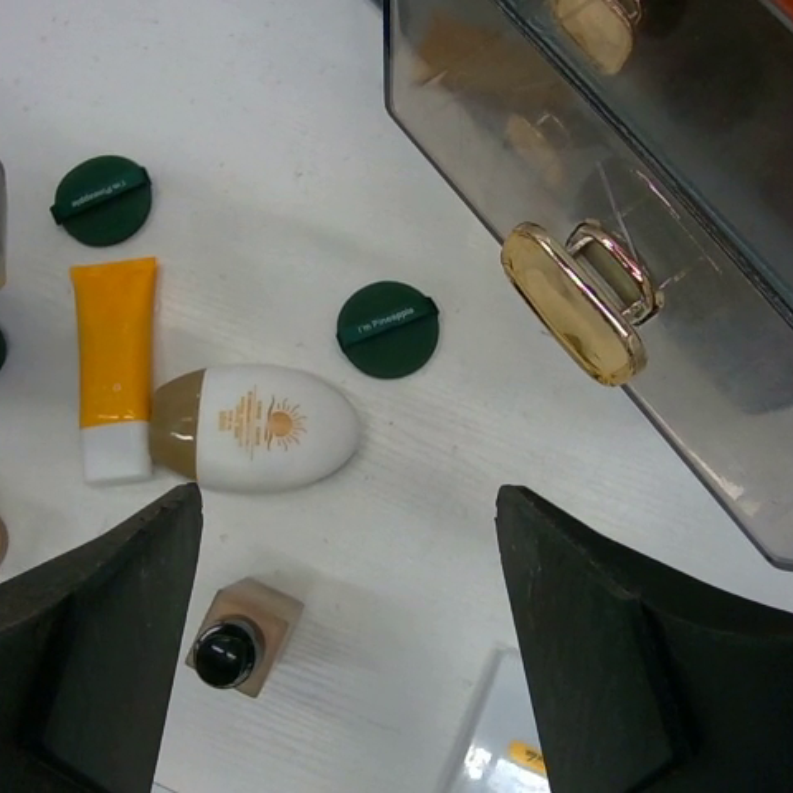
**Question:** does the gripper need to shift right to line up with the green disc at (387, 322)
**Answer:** yep

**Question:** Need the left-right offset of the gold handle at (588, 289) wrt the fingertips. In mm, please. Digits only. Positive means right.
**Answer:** 47

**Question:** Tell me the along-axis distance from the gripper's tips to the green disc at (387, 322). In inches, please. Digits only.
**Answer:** 6.5

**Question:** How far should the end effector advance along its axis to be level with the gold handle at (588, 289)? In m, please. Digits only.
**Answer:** 0.016

